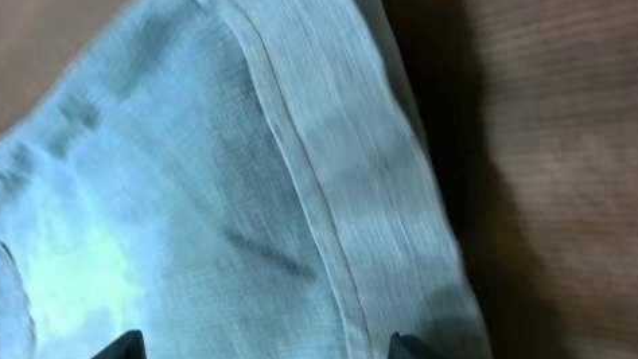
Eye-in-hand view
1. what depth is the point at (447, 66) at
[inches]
3.9in.
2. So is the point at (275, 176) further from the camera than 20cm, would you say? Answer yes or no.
no
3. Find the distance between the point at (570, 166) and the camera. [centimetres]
It's roughly 8.9cm from the lens.
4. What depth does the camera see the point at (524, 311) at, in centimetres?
It's 9.9cm away.
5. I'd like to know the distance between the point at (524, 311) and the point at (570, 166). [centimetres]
3.3cm
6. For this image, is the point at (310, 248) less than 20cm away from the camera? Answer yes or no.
yes
